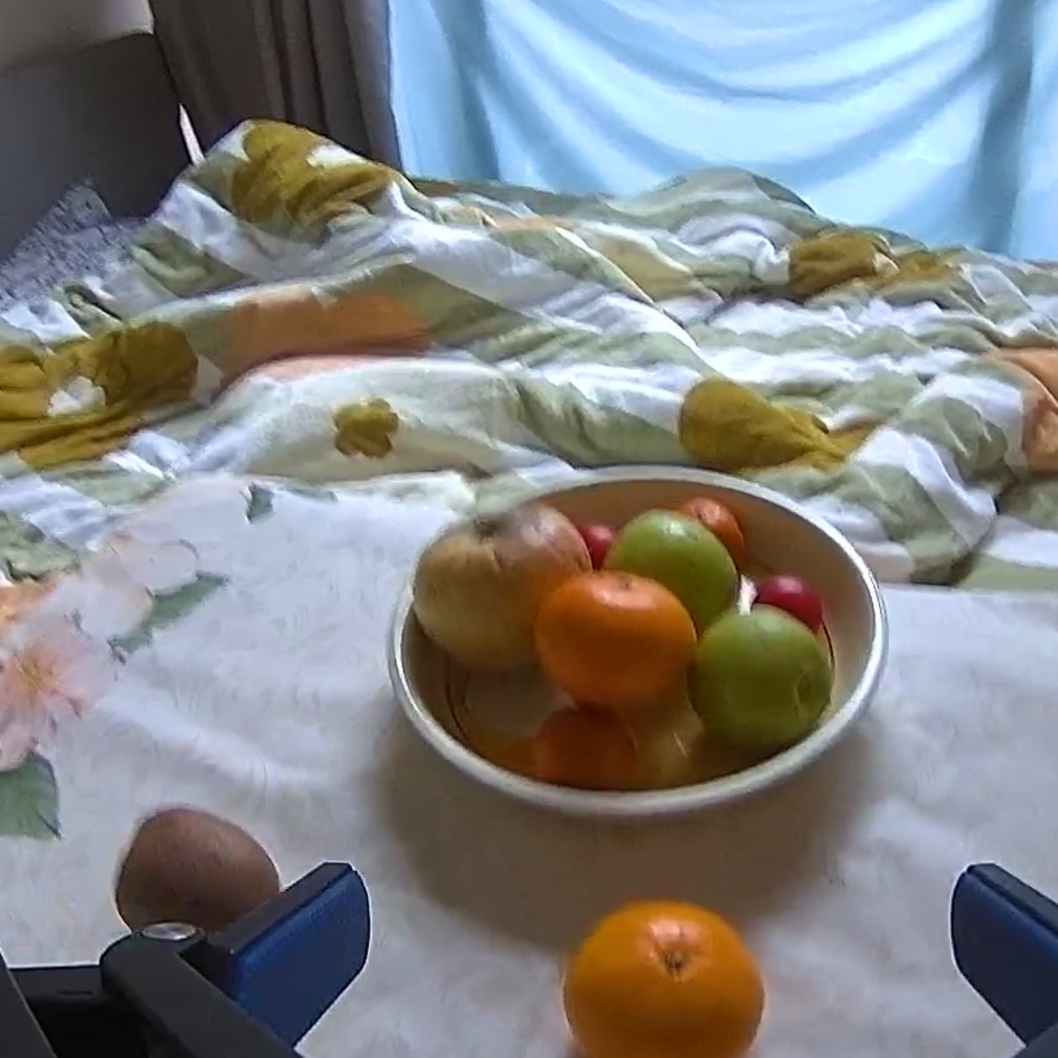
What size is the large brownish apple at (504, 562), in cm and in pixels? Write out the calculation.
True size ≈ 6.8 cm
Endpoints: (447, 654), (542, 504)
Size in pixels = sqrt((542 - 447)^2 + (654 - 504)^2) = 178 px
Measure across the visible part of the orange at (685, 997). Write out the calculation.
True size ≈ 5.7 cm
Endpoints: (563, 997), (763, 997)
Size in pixels = 763 - 563 = 200 px
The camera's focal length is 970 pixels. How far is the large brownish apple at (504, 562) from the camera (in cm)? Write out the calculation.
Distance = focal length * true size / size in pixels = 970 * 6.8 / 178 = 37.1 cm
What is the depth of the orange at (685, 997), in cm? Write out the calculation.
Distance = focal length * true size / size in pixels = 970 * 5.7 / 200 = 27.6 cm
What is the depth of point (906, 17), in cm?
119.9
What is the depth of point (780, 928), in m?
0.311
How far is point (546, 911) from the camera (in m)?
0.318
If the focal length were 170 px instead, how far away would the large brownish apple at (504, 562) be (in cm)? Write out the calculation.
Distance = focal length * true size / size in pixels = 170 * 6.8 / 178 = 6.5 cm
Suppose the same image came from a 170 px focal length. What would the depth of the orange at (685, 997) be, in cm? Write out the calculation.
Distance = focal length * true size / size in pixels = 170 * 5.7 / 200 = 4.8 cm
